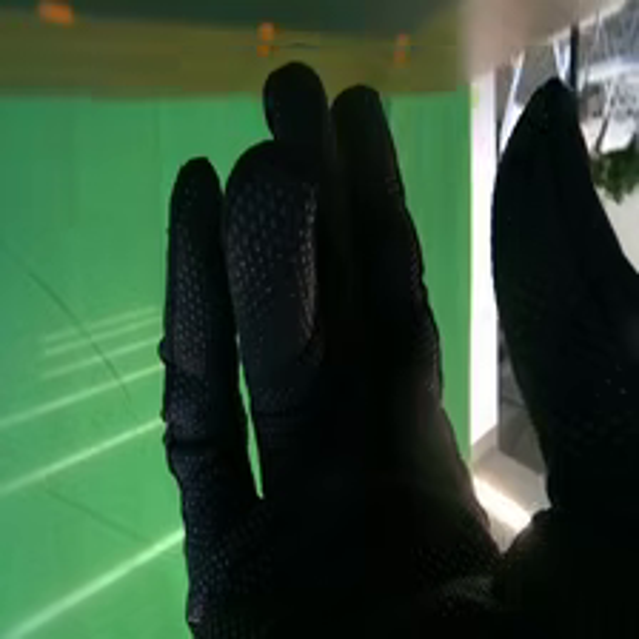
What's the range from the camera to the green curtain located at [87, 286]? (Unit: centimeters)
59.3 cm.
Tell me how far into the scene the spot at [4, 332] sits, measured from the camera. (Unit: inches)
The camera is 21.1 in from the spot at [4, 332].
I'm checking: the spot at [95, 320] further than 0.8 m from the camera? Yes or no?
No.
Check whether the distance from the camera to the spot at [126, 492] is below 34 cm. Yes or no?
No.
